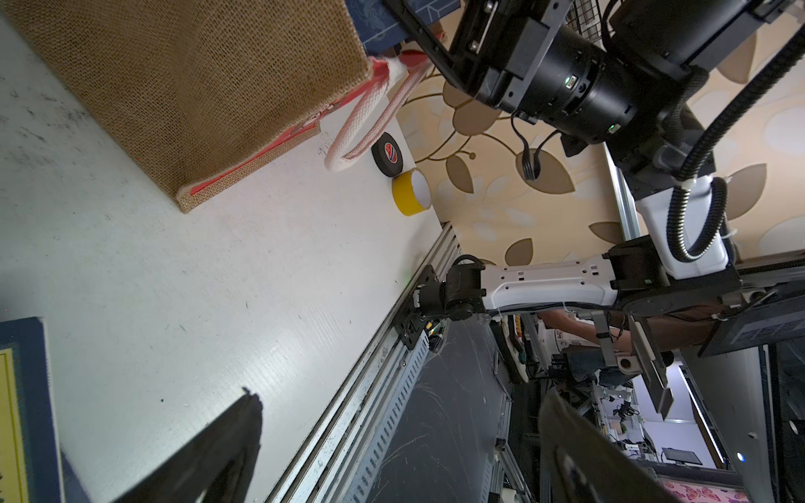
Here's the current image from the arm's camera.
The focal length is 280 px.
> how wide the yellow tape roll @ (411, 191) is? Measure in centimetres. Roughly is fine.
9 centimetres.
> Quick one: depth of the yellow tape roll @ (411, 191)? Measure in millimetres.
580 millimetres.
